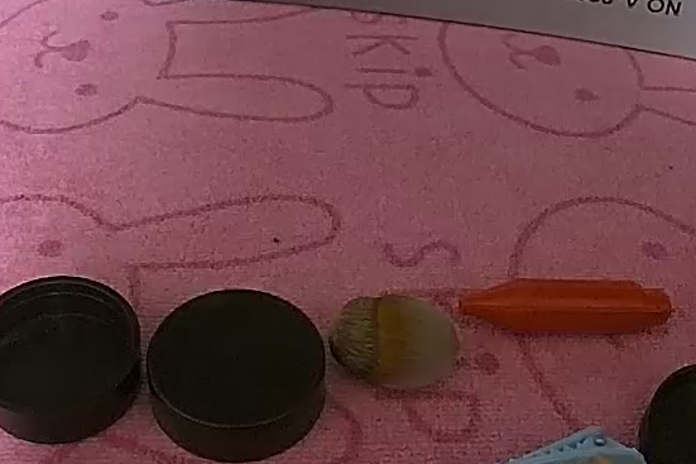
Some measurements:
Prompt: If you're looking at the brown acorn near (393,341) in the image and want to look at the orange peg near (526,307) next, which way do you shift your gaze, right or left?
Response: right

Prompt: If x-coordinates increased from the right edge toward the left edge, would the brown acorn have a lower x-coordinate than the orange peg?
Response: no

